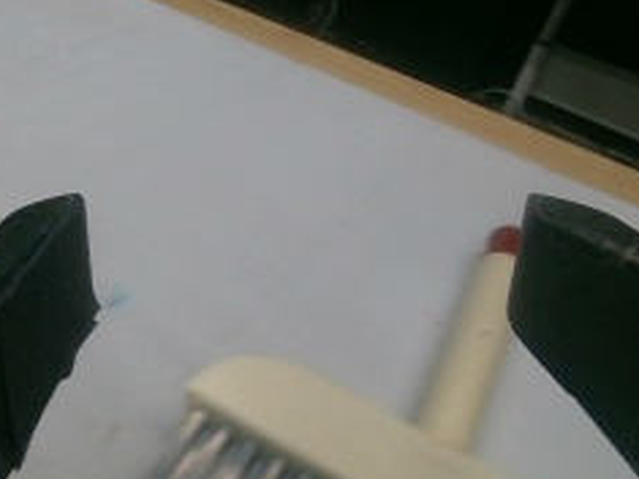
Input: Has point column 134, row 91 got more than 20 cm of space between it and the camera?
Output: Yes
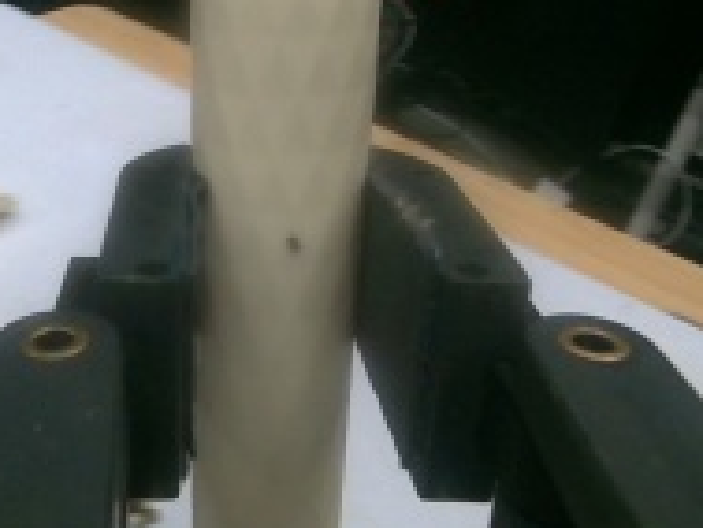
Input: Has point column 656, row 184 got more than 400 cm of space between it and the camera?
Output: No
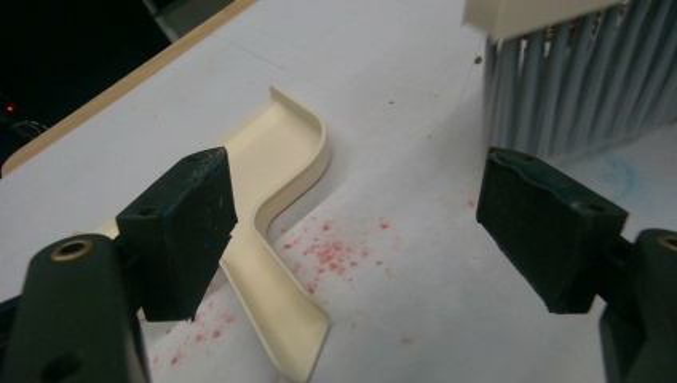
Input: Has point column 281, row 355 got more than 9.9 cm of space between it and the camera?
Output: Yes
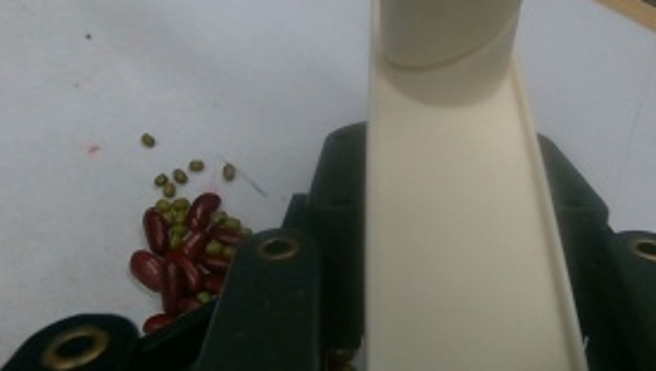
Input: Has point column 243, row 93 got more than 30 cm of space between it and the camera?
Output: No
